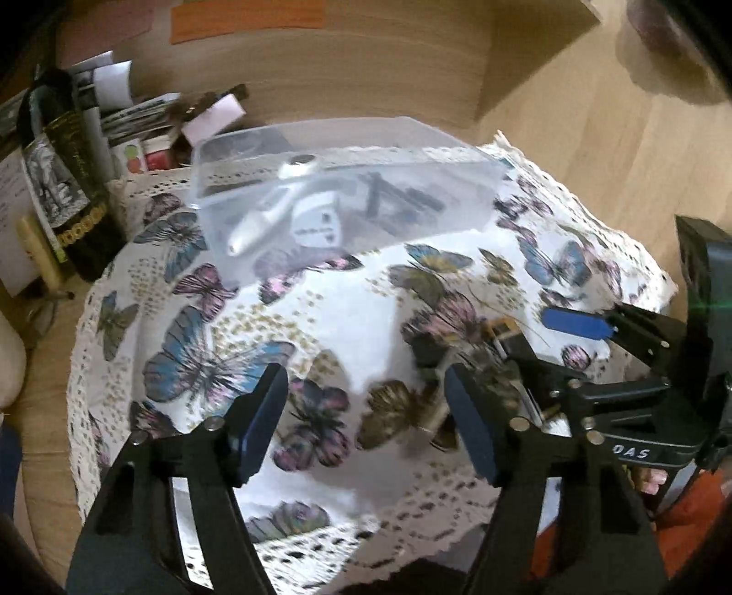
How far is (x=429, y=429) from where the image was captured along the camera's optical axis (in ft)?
0.439

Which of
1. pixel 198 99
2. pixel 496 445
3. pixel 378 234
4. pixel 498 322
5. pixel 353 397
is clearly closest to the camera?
pixel 496 445

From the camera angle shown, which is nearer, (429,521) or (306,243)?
(429,521)

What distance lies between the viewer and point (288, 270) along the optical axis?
0.199 metres

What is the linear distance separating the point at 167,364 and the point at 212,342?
3.4cm

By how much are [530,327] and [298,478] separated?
0.614 ft

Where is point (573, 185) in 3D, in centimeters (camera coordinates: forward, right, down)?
(32.0, 31.8, -17.0)

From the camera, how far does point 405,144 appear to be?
13.01 inches

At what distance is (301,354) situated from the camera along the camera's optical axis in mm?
158

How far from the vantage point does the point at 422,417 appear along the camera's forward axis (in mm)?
138

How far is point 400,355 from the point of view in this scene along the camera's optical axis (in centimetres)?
16.4

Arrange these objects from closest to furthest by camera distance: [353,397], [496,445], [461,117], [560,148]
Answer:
[496,445], [353,397], [560,148], [461,117]

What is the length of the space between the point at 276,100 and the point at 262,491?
0.429 meters

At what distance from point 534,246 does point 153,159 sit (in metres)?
0.424

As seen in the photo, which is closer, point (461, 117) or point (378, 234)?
point (378, 234)

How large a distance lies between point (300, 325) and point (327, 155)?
0.257m

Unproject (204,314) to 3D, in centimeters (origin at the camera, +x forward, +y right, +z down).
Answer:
(16.5, -10.8, 1.3)

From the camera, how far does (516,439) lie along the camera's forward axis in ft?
0.213

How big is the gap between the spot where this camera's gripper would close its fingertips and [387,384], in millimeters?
28

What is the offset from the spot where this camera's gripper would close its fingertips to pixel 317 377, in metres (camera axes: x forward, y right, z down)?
(0.019, -0.027, 0.010)

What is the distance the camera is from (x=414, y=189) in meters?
0.198

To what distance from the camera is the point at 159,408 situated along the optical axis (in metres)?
0.117

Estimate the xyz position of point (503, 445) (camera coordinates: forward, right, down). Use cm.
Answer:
(6.5, 3.9, 4.3)

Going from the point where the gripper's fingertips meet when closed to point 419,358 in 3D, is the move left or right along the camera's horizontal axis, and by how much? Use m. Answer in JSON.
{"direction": "right", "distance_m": 0.032}

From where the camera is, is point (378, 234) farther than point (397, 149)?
No

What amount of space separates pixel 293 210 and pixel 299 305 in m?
0.062

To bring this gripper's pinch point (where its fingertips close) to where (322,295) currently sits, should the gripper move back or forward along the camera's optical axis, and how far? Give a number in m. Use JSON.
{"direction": "forward", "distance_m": 0.058}
